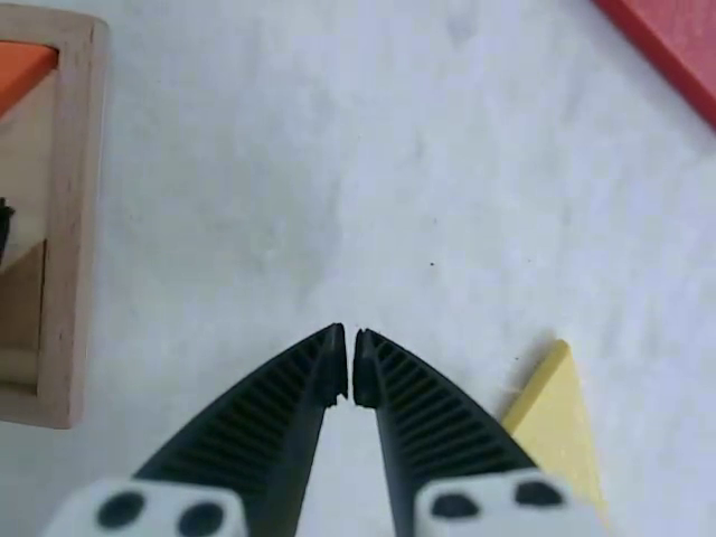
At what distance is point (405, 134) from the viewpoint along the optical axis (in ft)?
0.505

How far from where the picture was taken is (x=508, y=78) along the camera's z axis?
0.151m

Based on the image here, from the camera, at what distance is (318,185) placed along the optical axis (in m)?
0.157

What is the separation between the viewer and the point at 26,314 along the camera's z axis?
16.0 centimetres

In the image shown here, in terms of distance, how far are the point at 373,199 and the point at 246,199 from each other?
1.54 inches

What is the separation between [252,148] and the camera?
0.509ft

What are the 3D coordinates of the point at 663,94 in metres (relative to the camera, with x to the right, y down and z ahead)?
(0.093, -0.050, 0.152)

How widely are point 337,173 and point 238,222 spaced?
0.034 meters

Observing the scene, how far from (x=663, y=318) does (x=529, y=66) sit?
0.090m

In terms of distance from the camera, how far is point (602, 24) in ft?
0.488

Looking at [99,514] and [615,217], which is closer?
[99,514]

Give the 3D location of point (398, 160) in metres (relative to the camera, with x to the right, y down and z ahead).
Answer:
(0.014, -0.031, 0.155)

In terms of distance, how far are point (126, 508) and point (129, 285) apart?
3.94 inches

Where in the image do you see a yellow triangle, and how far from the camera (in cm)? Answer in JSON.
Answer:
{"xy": [554, 418], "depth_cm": 16.2}

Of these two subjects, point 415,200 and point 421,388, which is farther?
point 415,200

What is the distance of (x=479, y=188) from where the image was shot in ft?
0.513

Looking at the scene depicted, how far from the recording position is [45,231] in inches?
6.15
